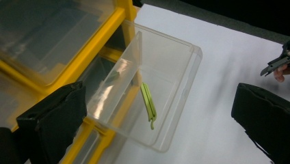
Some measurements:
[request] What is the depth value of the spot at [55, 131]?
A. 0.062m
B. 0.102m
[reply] A. 0.062m
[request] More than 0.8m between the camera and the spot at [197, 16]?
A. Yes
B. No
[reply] A. Yes
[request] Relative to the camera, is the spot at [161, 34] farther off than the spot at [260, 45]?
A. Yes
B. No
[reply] B. No
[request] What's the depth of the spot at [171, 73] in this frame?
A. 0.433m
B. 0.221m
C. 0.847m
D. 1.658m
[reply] B. 0.221m
